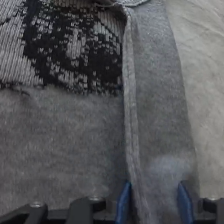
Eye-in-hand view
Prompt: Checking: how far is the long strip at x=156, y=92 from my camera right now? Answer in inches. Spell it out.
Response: Eight inches.

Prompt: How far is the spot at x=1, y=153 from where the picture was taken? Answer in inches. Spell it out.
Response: Six inches.

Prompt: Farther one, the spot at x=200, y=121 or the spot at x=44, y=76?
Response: The spot at x=200, y=121.

